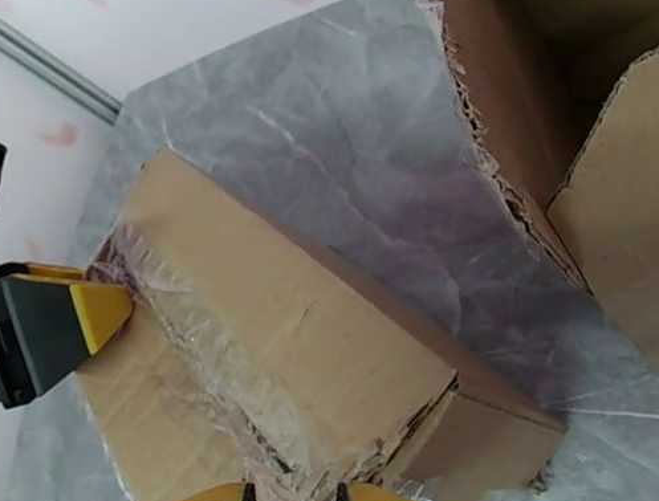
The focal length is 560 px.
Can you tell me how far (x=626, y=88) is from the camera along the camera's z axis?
0.314 feet

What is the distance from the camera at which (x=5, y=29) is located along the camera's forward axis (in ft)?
2.179

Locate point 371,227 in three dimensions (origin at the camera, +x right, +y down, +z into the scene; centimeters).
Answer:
(3.1, -1.7, 41.4)

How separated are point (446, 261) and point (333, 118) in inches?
7.48

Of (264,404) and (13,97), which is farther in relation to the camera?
(13,97)

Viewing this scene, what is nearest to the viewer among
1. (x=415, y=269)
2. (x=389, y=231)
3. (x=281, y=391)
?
(x=281, y=391)

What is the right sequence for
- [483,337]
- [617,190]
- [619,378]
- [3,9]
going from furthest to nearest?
[3,9] > [483,337] > [619,378] > [617,190]

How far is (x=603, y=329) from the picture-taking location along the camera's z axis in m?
0.284

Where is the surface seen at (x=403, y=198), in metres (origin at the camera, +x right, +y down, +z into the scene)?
(0.054, -0.038, 0.408)

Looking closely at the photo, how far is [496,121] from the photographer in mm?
124

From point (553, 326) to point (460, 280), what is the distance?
0.072 metres

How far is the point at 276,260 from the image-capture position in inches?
8.56

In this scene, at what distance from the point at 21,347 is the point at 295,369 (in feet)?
0.466

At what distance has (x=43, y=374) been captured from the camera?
239 mm

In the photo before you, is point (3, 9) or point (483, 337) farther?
point (3, 9)

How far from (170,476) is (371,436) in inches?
3.86

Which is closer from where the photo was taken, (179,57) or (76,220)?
(179,57)

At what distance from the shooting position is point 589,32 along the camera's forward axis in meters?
0.333

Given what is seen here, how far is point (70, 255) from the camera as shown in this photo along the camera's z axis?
694mm

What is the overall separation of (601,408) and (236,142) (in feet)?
1.406

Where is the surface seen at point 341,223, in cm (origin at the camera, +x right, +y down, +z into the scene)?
(0.9, -2.1, 43.4)

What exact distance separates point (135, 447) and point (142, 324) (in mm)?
62

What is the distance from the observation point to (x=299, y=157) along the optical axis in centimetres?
49.5
